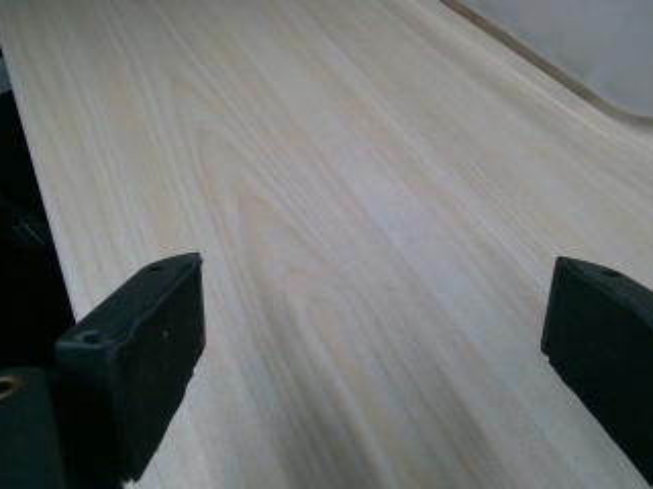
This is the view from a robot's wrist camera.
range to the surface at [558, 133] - 18.2 cm
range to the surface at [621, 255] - 15.0 cm
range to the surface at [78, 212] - 17.0 cm
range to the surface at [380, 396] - 12.8 cm
